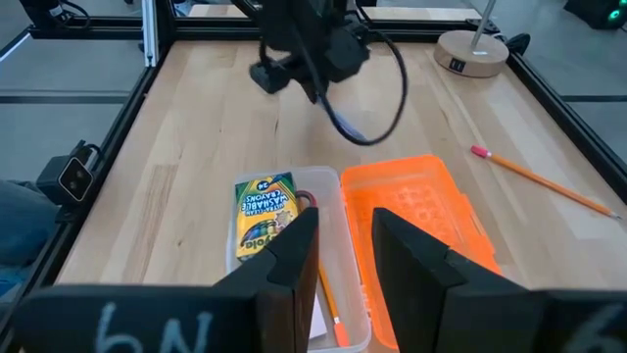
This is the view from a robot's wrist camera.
1. Looking at the image, is the green-and-yellow crayon box near x=265, y=216 to the left or to the right of the gripper's fingertips?
Left
2. Would the thin pencil near x=328, y=295 be close enough for the gripper if its fingertips can move just 0.2 meters? Yes or no?
No
3. In this photo, which way must the green-and-yellow crayon box near x=265, y=216 travel vertically to reach the thin pencil near x=328, y=295: up or down?
Down
